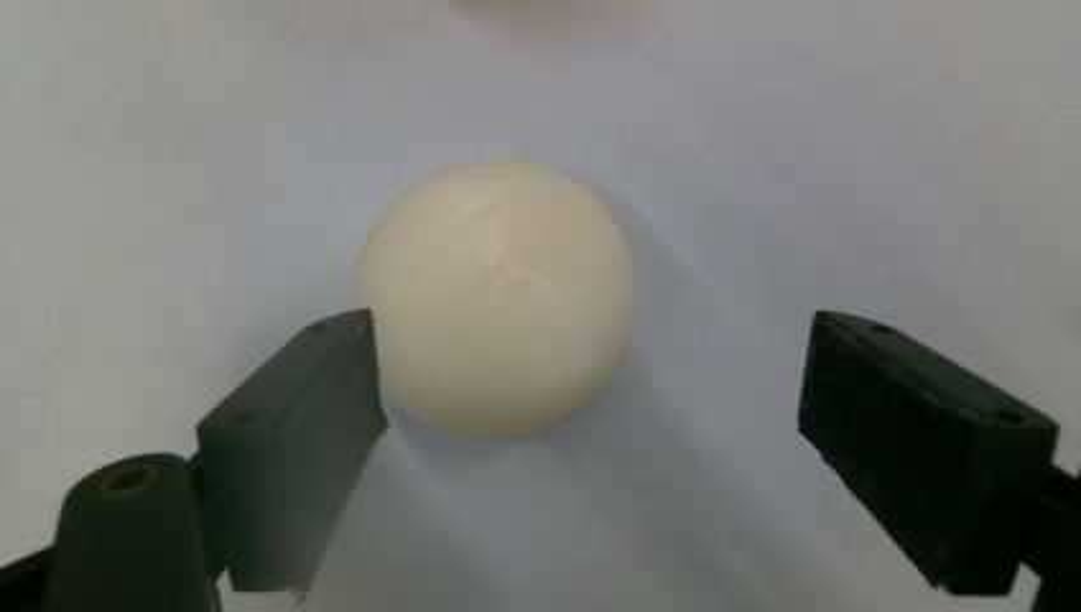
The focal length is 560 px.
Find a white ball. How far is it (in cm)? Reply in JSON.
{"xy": [498, 274], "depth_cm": 12.3}
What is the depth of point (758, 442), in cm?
14.6
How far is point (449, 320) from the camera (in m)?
0.120
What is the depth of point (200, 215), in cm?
17.0
